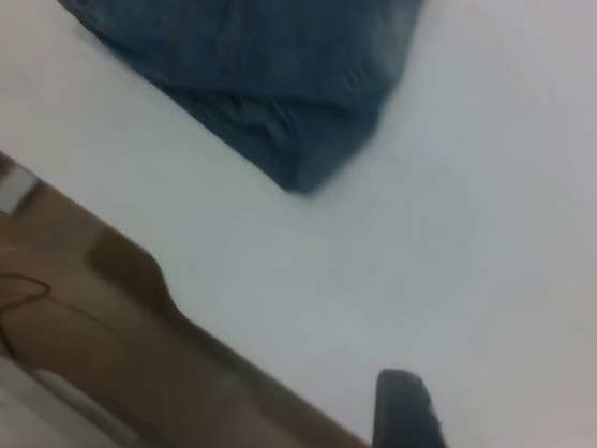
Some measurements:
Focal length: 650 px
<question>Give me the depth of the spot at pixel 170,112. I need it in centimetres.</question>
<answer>55.1 cm</answer>
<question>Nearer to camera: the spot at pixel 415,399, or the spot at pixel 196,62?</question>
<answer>the spot at pixel 415,399</answer>
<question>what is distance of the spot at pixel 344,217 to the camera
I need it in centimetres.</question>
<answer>51.4 cm</answer>
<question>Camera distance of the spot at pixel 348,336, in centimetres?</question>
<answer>49.2 cm</answer>
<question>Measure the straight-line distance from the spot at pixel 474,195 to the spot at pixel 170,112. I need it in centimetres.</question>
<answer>25.7 cm</answer>
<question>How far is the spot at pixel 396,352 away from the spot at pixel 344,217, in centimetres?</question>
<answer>11.1 cm</answer>
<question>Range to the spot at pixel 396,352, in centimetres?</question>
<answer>48.7 cm</answer>
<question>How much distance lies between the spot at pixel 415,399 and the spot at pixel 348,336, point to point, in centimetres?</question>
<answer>38.7 cm</answer>
